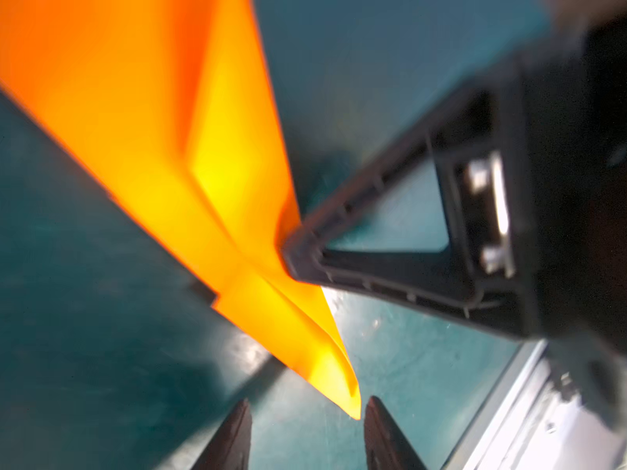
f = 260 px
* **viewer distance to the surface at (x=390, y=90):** 14.2 cm
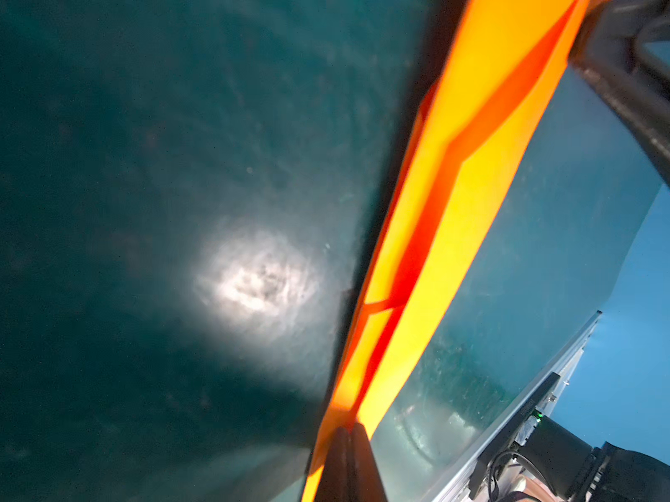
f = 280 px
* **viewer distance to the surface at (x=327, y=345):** 7.4 cm
